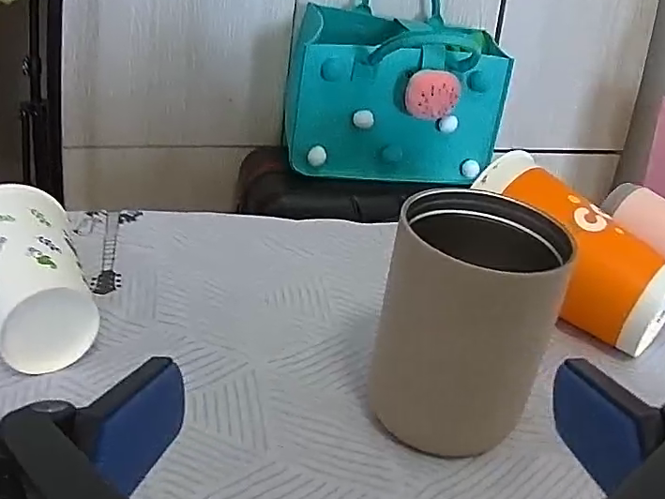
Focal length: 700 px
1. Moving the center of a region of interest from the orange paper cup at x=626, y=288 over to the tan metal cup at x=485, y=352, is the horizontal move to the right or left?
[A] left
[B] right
[A] left
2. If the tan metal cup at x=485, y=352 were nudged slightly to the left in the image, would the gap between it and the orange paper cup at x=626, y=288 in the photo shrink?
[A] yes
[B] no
[B] no
